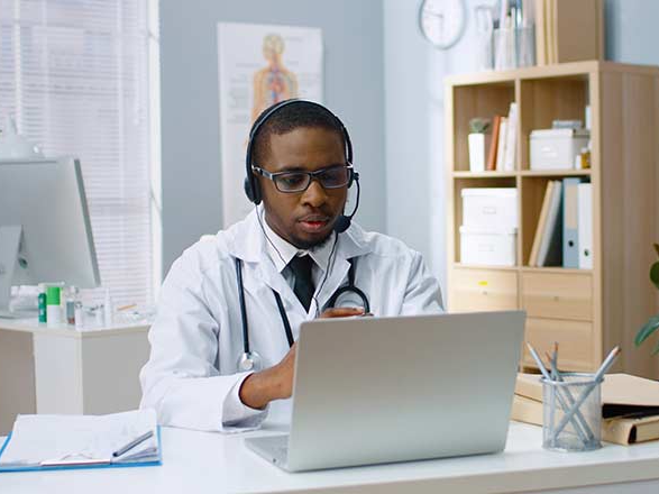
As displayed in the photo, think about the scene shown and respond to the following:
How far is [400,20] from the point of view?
17.9 feet

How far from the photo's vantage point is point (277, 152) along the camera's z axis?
205cm

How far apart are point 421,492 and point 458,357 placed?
0.19 meters

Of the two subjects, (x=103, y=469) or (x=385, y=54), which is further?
(x=385, y=54)

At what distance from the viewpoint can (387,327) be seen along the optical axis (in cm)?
145

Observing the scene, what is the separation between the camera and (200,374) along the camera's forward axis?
6.55 ft

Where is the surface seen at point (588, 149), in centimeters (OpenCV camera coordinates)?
(96, -36, 402)

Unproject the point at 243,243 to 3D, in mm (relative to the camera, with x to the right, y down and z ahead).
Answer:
(-173, -8, 2196)

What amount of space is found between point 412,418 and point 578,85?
3.12m

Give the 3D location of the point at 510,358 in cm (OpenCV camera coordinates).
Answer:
(25, 16, 153)

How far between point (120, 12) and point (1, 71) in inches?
23.5

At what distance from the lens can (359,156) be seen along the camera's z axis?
5459 millimetres

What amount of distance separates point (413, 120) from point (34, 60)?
180 cm

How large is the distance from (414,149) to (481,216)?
108 cm

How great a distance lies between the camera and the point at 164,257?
5005 millimetres

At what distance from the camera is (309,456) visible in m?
1.48

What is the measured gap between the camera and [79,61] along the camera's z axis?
15.9 ft

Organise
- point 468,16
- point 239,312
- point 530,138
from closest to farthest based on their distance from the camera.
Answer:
point 239,312 < point 530,138 < point 468,16

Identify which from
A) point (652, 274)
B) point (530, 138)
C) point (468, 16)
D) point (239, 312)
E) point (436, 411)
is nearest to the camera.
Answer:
point (436, 411)

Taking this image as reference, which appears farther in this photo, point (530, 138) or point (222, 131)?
point (222, 131)

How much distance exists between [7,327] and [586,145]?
7.12 feet

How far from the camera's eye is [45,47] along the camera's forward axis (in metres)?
4.79

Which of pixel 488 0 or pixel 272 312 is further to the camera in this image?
pixel 488 0
